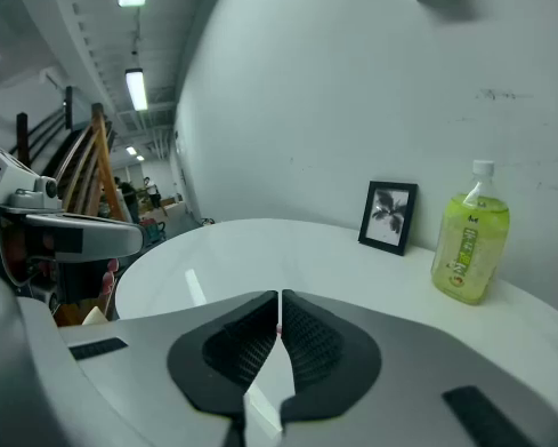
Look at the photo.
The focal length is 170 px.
What's the distance from my viewpoint to the point at [140, 86]? Roughly 1.447 m.
I'm trying to tell which is farther from the camera, the point at [131, 158] or the point at [170, 254]. The point at [131, 158].
Is it the point at [153, 130] or the point at [348, 66] that's closer to the camera? The point at [348, 66].
What's the depth of the point at [204, 289] in this frame? Roughly 0.348 m.
How far away from the viewer does the point at [418, 273] sit? Roughly 0.270 m.
Can you measure the point at [170, 254] to the point at [418, 273]? Roughly 0.672 m.
